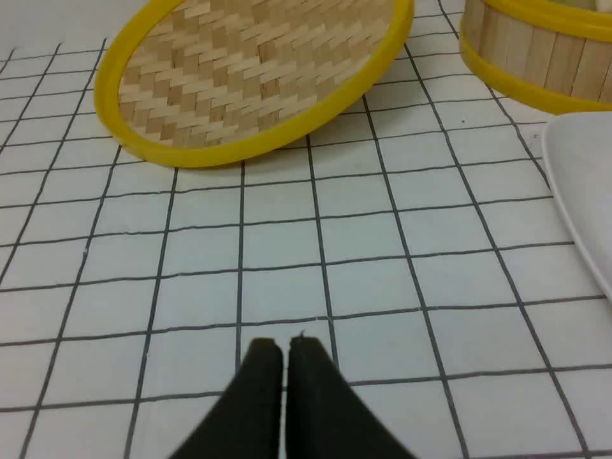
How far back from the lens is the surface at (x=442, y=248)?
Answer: About 33.2 centimeters.
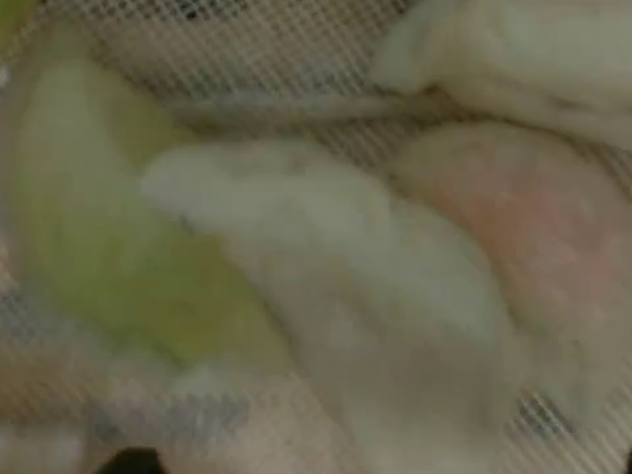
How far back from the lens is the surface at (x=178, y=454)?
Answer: About 15.3 centimeters.
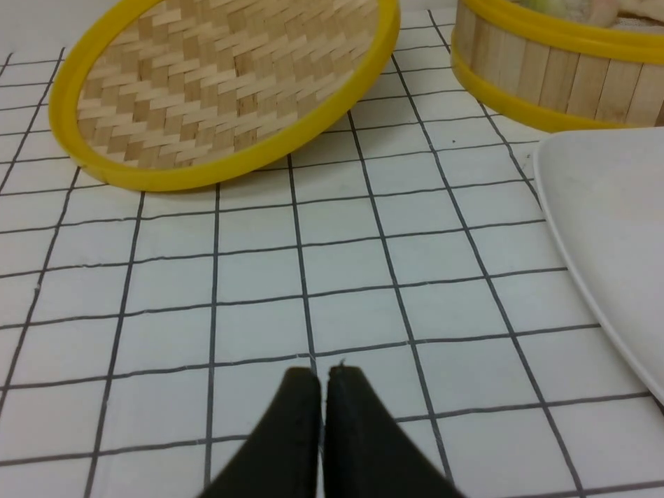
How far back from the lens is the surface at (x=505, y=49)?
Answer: About 43.0 centimeters.
